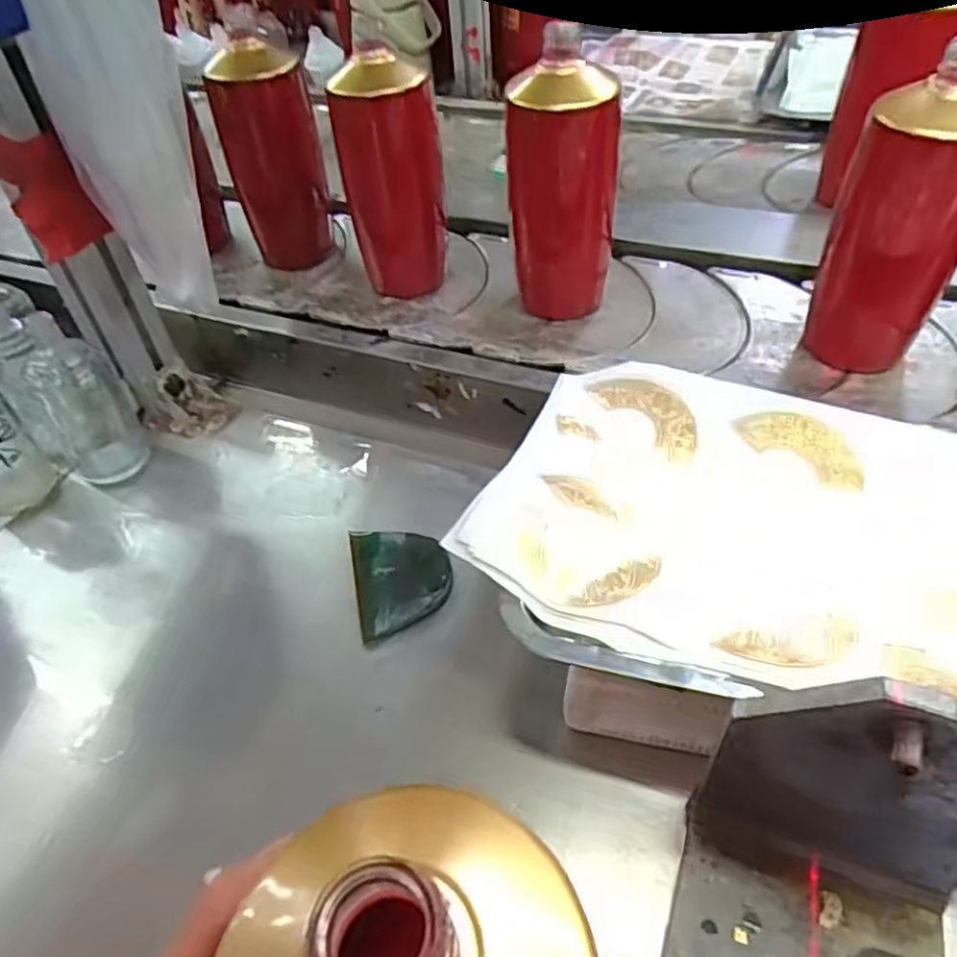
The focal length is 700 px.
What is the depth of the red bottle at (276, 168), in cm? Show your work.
Opposite edges: (243, 38), (301, 271)
Physical size ≈ 21.0 cm
Size in the image = sqrt((301 - 243)^2 + (271 - 38)^2) = 240 px
Depth = focal length * physical size / size in the image = 700 * 21.0 / 240 = 61.2 cm
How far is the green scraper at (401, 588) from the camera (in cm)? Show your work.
Opposite edges: (376, 531), (376, 644)
Physical size ≈ 7.0 cm
Size in the image = 644 - 531 = 113 px
Depth = focal length * physical size / size in the image = 700 * 7.0 / 113 = 43.4 cm
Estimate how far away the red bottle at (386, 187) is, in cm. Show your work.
Opposite edges: (370, 46), (417, 299)
Physical size ≈ 21.1 cm
Size in the image = sqrt((417 - 370)^2 + (299 - 46)^2) = 257 px
Depth = focal length * physical size / size in the image = 700 * 21.1 / 257 = 57.5 cm
